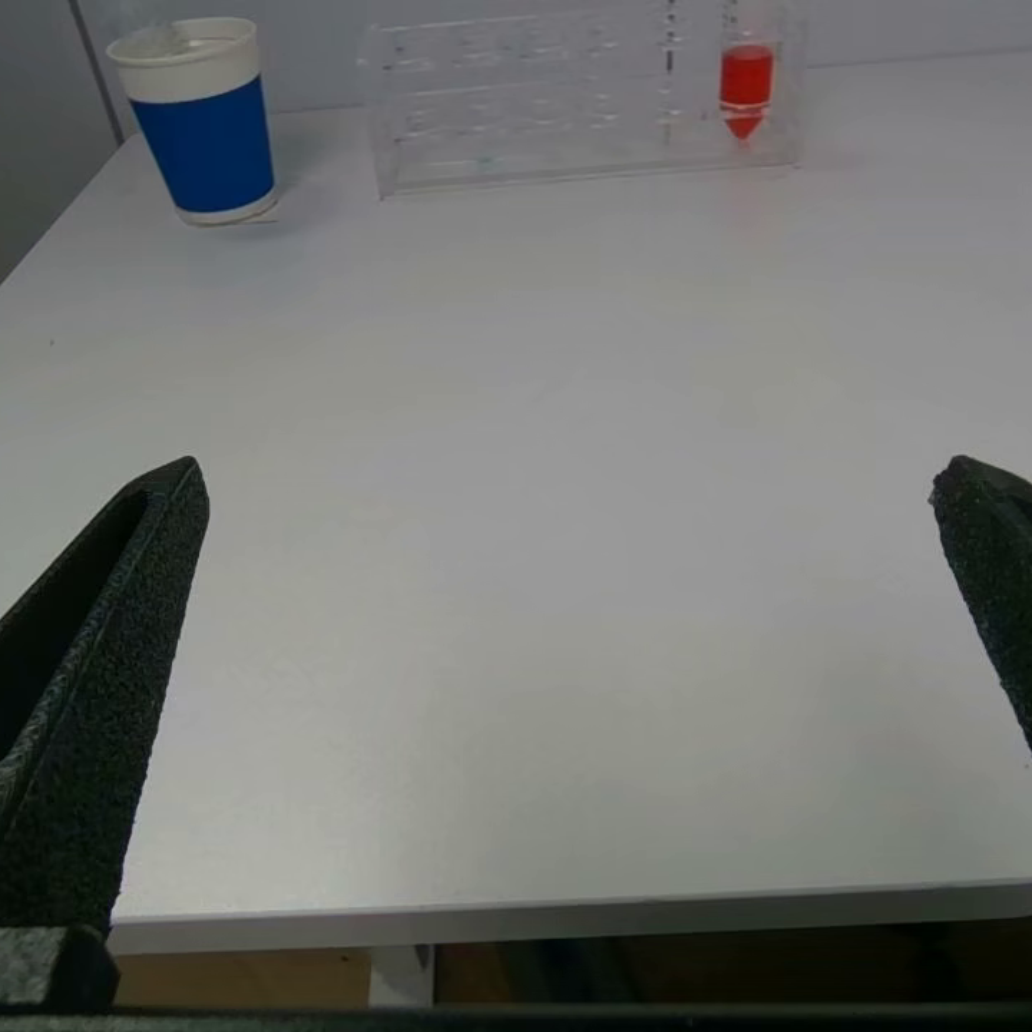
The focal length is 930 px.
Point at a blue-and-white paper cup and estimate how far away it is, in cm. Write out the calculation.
Position in the image: (201, 115)
Edge pixels: (141, 131), (267, 112)
Span in the image = sqrt((267 - 141)^2 + (131 - 112)^2) = 127 px
Physical span: about 6.8 cm
Distance = focal length * physical span / span in the image = 930 * 6.8 / 127 = 49.8 cm
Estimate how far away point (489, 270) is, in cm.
46.4
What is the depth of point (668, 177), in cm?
53.4
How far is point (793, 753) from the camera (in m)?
0.24
